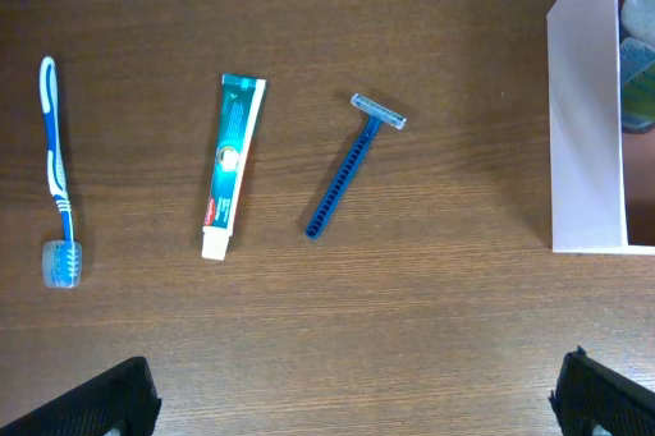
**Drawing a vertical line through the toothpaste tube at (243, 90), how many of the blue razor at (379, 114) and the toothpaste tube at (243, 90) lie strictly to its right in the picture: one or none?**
one

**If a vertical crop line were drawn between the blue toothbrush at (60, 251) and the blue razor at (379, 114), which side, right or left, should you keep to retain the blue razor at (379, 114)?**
right

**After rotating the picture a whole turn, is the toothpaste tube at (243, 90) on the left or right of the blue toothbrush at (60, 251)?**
right

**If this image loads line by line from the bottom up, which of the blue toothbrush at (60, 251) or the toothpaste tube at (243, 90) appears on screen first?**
the blue toothbrush

